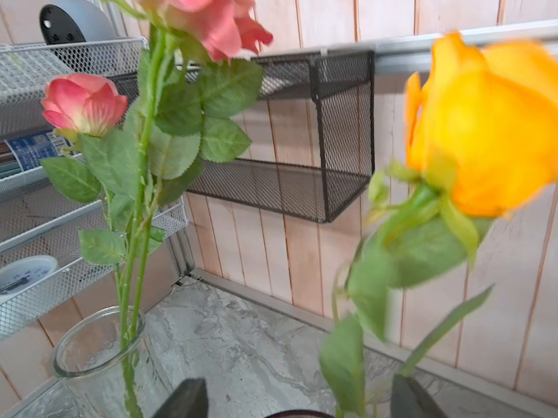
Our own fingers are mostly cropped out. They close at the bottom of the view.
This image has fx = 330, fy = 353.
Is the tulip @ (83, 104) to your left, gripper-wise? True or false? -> true
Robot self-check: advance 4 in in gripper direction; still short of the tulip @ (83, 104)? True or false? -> true
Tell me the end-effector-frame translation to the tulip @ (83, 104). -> left: 8.1 in, up: 1.2 in, forward: 9.8 in
